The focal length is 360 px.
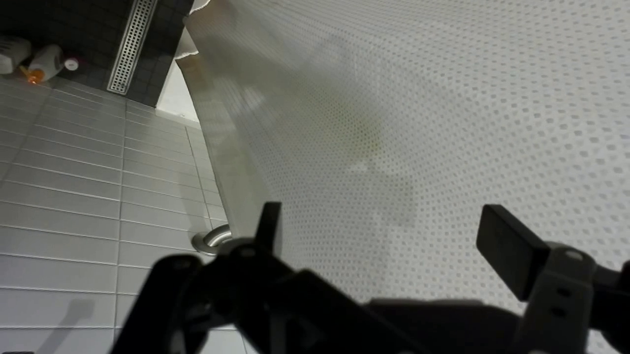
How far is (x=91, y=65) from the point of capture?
52.06 inches

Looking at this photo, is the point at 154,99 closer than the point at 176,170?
No

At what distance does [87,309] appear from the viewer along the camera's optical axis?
607 mm

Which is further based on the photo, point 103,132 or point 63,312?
point 103,132

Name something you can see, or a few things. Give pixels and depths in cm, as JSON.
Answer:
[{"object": "floor drain", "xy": [131, 46], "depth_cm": 134.2}]

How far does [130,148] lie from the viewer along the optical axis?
1.132m

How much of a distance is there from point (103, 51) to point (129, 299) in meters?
1.039

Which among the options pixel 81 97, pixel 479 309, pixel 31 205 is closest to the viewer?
pixel 479 309

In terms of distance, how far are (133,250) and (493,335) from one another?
0.817 m

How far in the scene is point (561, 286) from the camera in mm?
92

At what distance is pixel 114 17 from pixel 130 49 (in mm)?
114

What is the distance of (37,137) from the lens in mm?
944

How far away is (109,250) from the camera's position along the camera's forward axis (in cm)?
73.7

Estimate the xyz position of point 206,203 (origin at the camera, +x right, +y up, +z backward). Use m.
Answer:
(-0.321, -0.080, -1.070)

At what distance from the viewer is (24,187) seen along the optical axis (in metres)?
0.776

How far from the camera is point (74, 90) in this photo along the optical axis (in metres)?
1.289

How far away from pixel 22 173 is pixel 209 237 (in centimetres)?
43.2

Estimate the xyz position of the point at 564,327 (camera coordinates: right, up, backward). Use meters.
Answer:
(0.053, -0.032, -0.078)
